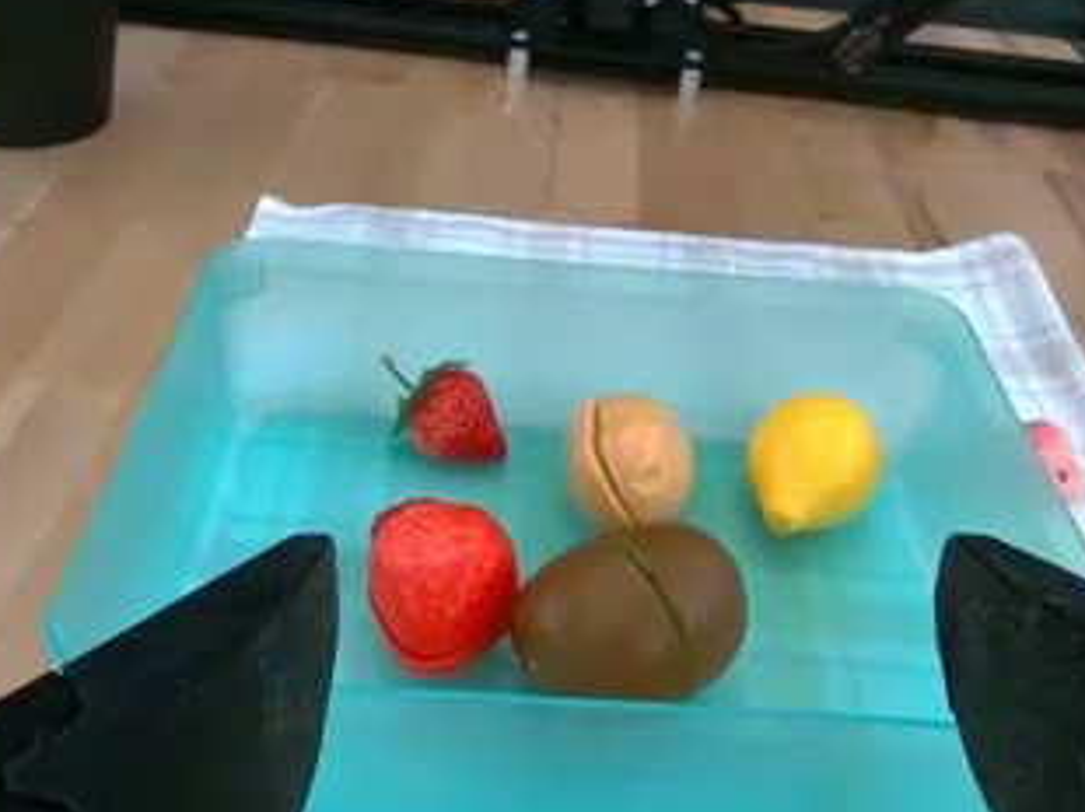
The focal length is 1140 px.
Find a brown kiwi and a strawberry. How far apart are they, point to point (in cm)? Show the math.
Brown kiwi: at (624, 614), depth ≈ 29.3 cm
Strawberry: at (439, 411), depth ≈ 38.8 cm
Difference across the image ≈ 7.5 cm
Depth difference = 38.8 - 29.3 = 9.5 cm
Total distance = √(difference across the image² + depth difference²) = √(7.5² + 9.5²) = 12.1 cm
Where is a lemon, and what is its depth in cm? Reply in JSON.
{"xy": [813, 460], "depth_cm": 36.4}
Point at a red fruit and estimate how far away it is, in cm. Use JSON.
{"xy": [439, 579], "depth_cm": 30.4}
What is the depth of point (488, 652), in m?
0.316
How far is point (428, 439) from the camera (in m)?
0.389
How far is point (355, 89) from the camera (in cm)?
66.9
